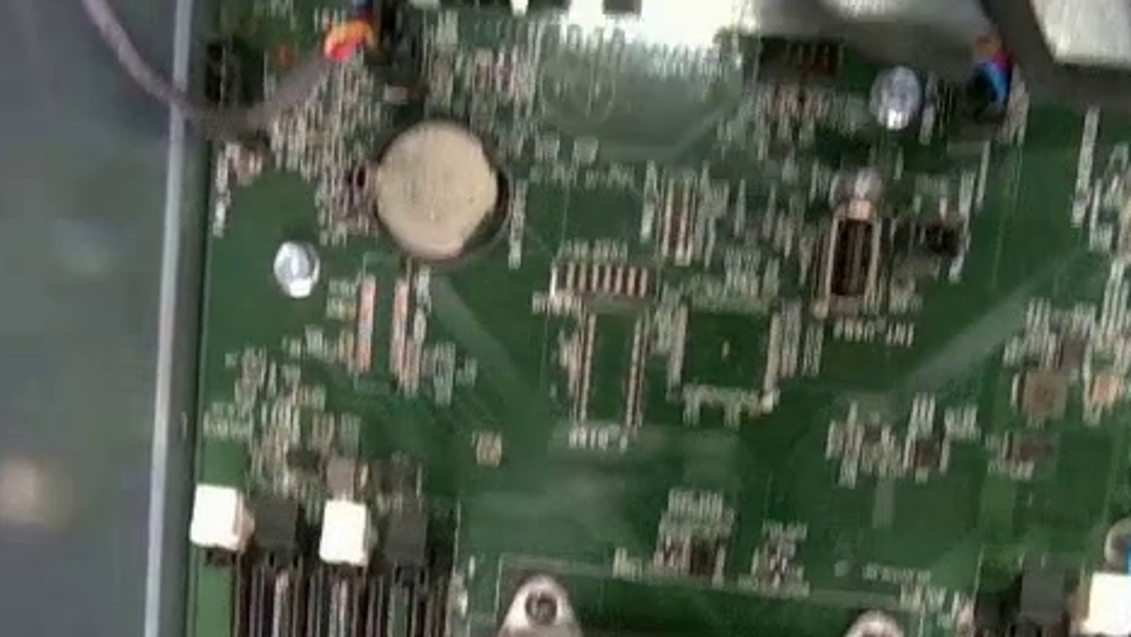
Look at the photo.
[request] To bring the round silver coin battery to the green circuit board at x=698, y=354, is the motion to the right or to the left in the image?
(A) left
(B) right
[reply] B
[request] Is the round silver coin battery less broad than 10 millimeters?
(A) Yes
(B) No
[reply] B
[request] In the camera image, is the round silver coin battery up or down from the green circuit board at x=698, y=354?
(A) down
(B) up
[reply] B
